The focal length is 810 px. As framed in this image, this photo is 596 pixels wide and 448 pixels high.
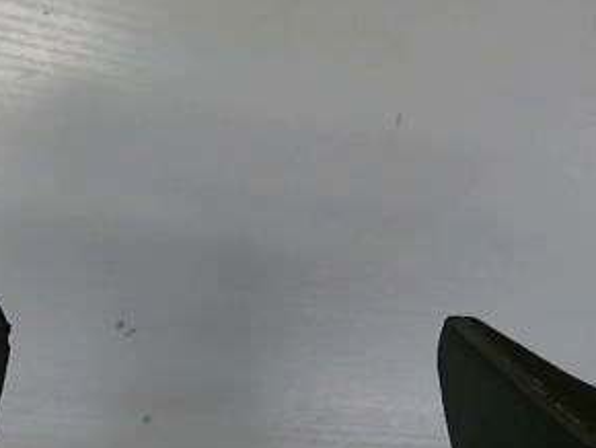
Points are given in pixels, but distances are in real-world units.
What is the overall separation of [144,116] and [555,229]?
0.629 feet

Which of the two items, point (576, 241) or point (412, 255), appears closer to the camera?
point (412, 255)

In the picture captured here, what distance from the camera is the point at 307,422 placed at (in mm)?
352

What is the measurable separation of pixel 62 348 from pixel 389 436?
0.494 feet

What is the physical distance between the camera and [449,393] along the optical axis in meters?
0.144

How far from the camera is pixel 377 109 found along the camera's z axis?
0.340m

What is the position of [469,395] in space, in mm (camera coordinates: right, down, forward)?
(27, 27, 130)

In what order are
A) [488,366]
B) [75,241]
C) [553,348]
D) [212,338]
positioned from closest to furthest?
[488,366] < [75,241] < [212,338] < [553,348]

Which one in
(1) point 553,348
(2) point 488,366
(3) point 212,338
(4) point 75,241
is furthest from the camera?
(1) point 553,348

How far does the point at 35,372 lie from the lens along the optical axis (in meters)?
0.315

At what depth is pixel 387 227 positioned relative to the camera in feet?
1.146

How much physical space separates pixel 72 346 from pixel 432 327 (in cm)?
15.6

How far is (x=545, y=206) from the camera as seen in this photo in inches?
14.57

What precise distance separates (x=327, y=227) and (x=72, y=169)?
0.107 meters

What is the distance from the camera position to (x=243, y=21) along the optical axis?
12.53 inches

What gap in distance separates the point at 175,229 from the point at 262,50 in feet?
0.260

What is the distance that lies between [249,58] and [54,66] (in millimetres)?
76

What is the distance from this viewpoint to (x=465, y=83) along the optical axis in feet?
1.147

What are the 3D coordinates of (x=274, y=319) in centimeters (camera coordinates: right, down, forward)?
(-1.0, 4.0, 34.1)

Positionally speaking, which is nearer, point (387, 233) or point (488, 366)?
point (488, 366)

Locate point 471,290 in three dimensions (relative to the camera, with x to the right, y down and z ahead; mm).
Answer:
(77, 30, 366)

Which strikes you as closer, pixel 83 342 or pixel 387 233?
pixel 83 342

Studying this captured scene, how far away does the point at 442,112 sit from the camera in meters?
0.348
